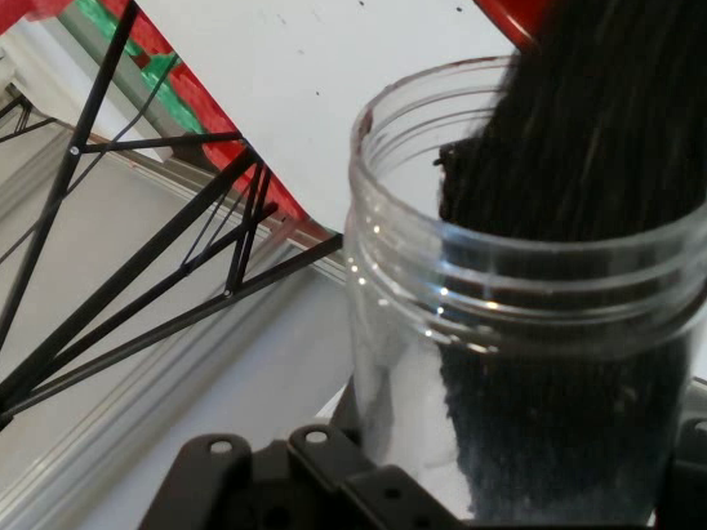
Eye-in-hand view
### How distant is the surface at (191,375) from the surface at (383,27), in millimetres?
784 mm

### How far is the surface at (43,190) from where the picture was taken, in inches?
93.2 in

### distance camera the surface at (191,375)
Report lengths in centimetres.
109.3 cm

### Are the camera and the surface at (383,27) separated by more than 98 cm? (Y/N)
N

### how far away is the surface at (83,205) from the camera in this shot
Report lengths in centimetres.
202.2 cm

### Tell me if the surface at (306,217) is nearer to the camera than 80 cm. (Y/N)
N

